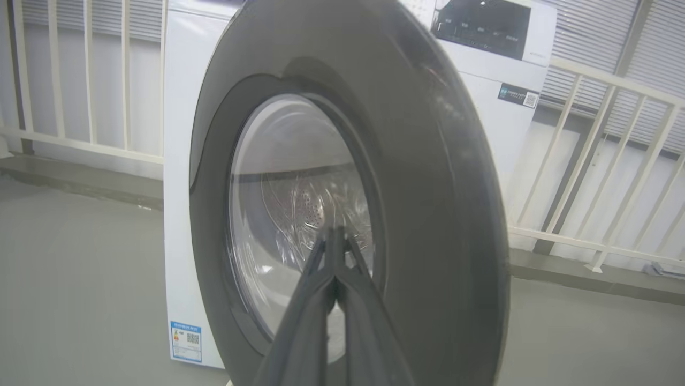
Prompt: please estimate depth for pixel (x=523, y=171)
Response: around 1.42 m

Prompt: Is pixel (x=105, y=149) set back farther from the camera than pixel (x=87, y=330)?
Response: yes

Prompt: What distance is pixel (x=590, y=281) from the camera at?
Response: around 1.40 m

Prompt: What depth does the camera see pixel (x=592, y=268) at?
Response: around 1.52 m

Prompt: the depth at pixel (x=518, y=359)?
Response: around 0.84 m

